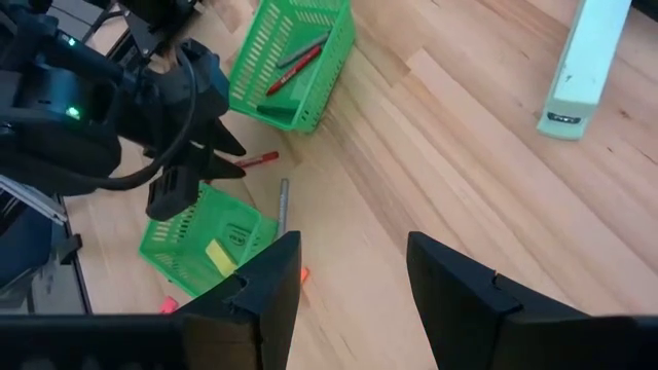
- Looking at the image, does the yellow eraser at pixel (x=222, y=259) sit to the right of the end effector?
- No.
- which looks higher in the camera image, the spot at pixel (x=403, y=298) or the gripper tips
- The gripper tips.
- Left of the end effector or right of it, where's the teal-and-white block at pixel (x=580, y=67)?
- Right.
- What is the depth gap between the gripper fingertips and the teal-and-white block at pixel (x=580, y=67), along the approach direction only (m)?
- 0.155 m.
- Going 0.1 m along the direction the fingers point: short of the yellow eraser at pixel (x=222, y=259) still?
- Yes.
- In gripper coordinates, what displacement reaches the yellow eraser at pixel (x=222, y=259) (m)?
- Left by 0.134 m, down by 0.167 m, forward by 0.249 m.
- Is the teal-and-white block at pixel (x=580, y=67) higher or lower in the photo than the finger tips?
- Higher.
